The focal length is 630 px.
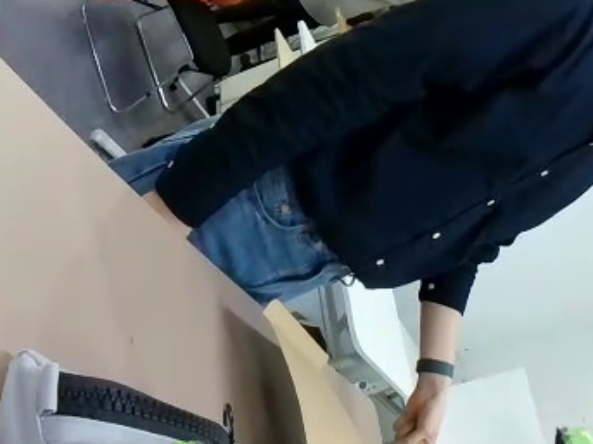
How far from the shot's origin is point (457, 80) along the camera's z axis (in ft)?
2.413

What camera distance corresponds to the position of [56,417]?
0.344 m

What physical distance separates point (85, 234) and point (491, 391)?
7.699ft

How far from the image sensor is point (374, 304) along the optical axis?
166.0cm

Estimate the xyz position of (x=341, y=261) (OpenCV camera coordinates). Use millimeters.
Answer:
(68, 60, 940)

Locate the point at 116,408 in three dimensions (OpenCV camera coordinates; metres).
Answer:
(-0.114, 0.115, 0.369)

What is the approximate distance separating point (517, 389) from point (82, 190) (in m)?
2.371

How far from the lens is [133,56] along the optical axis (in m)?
2.568

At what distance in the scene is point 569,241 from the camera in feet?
9.310

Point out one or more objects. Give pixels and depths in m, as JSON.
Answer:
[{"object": "pouch", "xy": [95, 432], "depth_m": 0.360}]

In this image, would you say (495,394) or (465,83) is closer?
(465,83)

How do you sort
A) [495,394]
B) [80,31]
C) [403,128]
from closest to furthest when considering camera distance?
[403,128]
[80,31]
[495,394]

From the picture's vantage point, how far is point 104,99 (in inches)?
88.46

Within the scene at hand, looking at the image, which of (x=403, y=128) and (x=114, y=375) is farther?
(x=403, y=128)

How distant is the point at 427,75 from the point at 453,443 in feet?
6.855

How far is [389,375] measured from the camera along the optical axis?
156.7 centimetres

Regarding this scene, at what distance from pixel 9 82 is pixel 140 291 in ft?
0.778

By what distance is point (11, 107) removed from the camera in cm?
48.4
